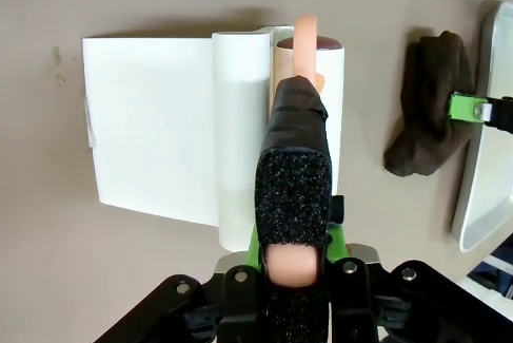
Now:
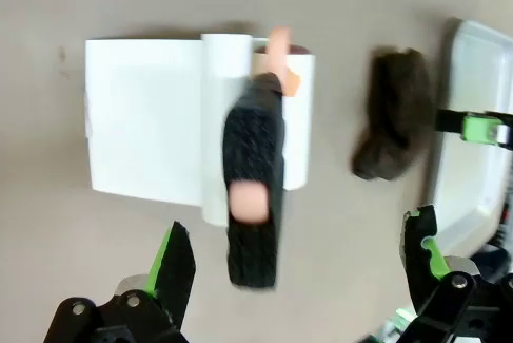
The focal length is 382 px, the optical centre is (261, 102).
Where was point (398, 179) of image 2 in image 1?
[434, 174]
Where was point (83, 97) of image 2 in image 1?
[83, 102]
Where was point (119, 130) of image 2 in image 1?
[124, 139]
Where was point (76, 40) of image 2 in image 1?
[70, 38]
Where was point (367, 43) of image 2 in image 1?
[400, 26]
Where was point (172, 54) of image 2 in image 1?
[179, 53]
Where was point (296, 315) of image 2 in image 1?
hidden
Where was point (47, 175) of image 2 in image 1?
[49, 188]
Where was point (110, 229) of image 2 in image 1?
[120, 241]
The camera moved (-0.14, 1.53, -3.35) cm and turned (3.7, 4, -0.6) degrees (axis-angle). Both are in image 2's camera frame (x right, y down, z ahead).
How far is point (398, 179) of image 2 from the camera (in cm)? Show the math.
In image 1: (434, 174)
Lens distortion: too large to triangulate
Estimated depth ≈ 47.0 cm
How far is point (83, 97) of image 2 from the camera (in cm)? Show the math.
In image 1: (83, 102)
Lens distortion: too large to triangulate
Estimated depth ≈ 23.5 cm
